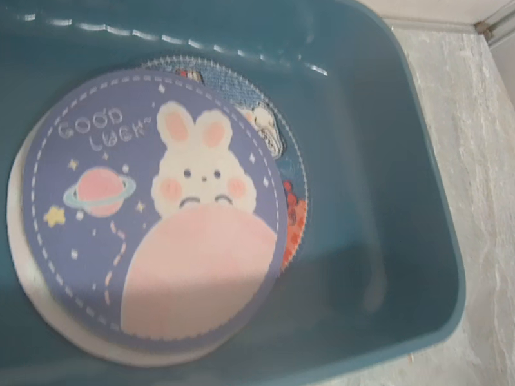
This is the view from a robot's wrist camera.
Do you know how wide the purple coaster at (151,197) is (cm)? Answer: 17.0 cm
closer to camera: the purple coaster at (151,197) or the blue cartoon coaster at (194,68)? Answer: the purple coaster
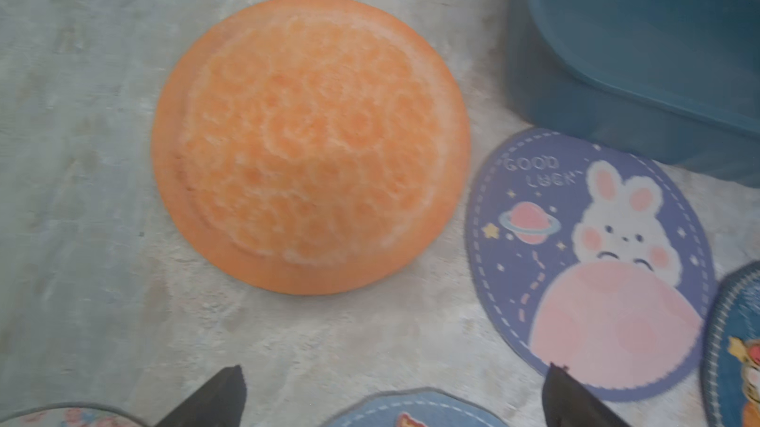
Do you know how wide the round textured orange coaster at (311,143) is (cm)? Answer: 20.9 cm
